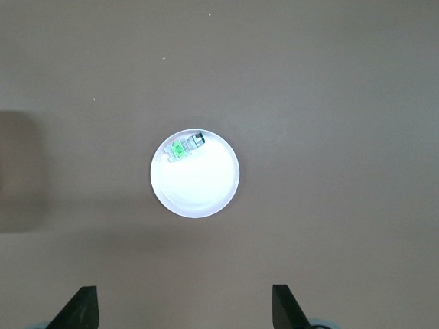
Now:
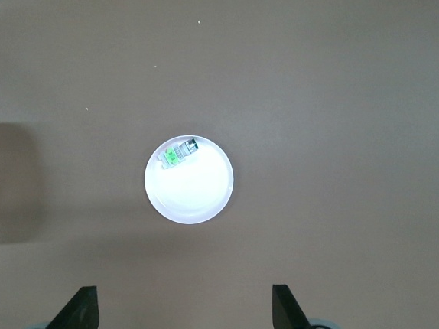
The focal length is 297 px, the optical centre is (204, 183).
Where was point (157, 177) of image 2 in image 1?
[163, 170]
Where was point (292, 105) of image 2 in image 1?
[300, 102]
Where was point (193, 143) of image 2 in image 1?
[200, 137]
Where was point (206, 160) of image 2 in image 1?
[213, 154]
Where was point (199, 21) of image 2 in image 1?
[209, 14]
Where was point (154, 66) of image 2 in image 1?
[163, 58]
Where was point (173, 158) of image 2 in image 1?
[179, 152]
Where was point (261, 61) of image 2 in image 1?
[270, 57]
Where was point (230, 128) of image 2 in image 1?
[237, 123]
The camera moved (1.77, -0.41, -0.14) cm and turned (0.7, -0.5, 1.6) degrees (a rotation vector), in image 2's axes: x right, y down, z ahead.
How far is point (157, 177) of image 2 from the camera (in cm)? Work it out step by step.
Match in image 1: (163, 170)
Lens distortion: small
Without the rotation = (163, 170) rotated by (-0.7, 0.5, -1.6) degrees = (165, 175)
Disparity in x = 165 - 157 = 8 px, too small to triangulate
Depth by eye: about 62.4 cm
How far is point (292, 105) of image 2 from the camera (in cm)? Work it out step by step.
Match in image 1: (300, 102)
Lens distortion: small
Without the rotation = (300, 102) rotated by (-0.7, 0.5, -1.6) degrees = (300, 103)
Disparity in x = 300 - 292 = 8 px, too small to triangulate
Depth by eye: about 62.1 cm
